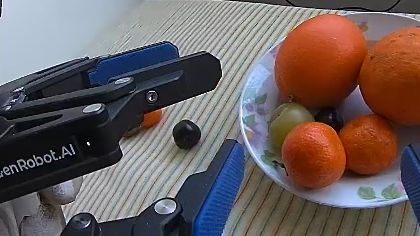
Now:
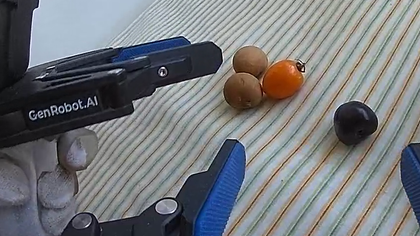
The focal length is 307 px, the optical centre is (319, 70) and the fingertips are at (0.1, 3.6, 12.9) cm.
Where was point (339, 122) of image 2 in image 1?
[175, 135]
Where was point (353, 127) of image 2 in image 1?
[182, 136]
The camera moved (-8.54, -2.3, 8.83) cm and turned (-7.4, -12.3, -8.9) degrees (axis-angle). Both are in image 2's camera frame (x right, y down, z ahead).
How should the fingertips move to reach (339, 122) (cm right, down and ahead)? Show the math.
Same point in image 1: (175, 135)
Lens distortion: too large to triangulate
Estimated depth ≈ 17.3 cm
Right of the camera = (x - centre x) × depth / focal length = (339 - 319) × 17.3 / 307 = 1.1 cm
Down from the camera = (y - centre y) × depth / focal length = (122 - 70) × 17.3 / 307 = 2.9 cm
Offset = (right, down, depth) - fingertips = (1.1, 2.9, 17.3) - (0.1, 3.6, 12.9) = (1.0, -0.7, 4.4) cm
Between the fingers? no
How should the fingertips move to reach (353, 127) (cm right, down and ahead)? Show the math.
Same point in image 1: (182, 136)
Lens distortion: too large to triangulate
Estimated depth ≈ 16.9 cm
Right of the camera = (x - centre x) × depth / focal length = (353 - 319) × 16.9 / 307 = 1.9 cm
Down from the camera = (y - centre y) × depth / focal length = (127 - 70) × 16.9 / 307 = 3.1 cm
Offset = (right, down, depth) - fingertips = (1.9, 3.1, 16.9) - (0.1, 3.6, 12.9) = (1.8, -0.5, 4.0) cm
Between the fingers? no
